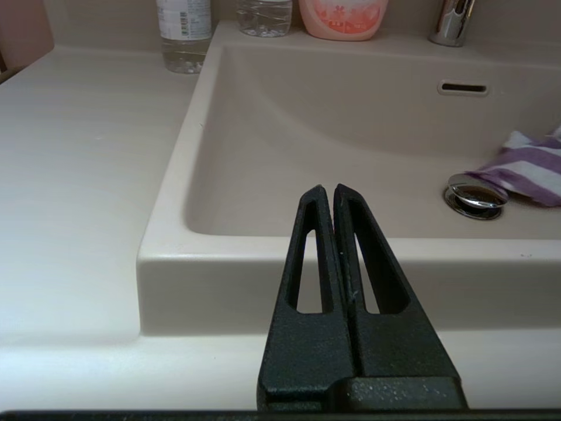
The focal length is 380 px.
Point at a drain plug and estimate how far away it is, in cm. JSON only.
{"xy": [475, 196], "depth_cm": 41.3}
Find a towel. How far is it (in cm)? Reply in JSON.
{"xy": [558, 172], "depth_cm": 40.3}
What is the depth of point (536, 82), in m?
0.46
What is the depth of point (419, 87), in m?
0.45
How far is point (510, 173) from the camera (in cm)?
41.7
